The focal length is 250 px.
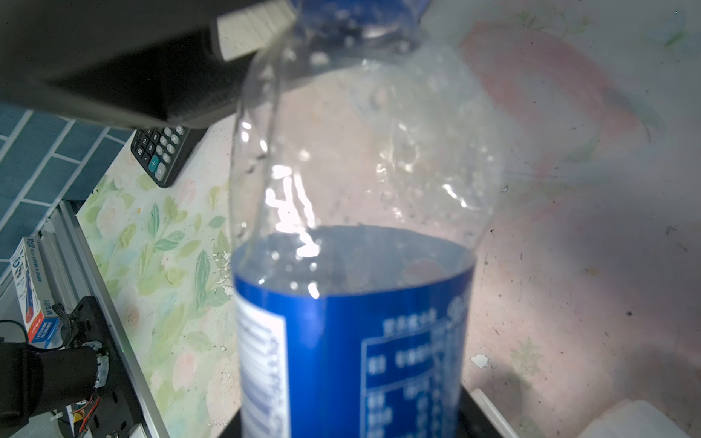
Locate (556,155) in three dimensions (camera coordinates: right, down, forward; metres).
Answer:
(0.175, -0.050, 0.215)

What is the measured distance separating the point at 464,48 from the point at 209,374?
1.417 ft

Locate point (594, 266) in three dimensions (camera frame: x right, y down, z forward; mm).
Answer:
(186, 34, 190)

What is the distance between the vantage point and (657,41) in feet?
0.682

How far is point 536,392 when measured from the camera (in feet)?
0.606

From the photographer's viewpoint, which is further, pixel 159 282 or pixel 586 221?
pixel 159 282

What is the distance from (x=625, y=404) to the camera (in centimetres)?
16.7

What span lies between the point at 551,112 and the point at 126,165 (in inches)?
22.90

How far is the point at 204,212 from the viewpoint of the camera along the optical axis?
0.343 m

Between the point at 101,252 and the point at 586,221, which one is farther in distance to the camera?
the point at 101,252

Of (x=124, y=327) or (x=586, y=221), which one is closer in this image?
(x=586, y=221)

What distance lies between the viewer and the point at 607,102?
0.211 meters

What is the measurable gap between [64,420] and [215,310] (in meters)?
0.251

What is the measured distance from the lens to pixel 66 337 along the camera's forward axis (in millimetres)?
365

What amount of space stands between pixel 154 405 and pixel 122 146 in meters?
0.428

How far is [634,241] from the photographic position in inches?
7.28

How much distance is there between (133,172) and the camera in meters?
0.416
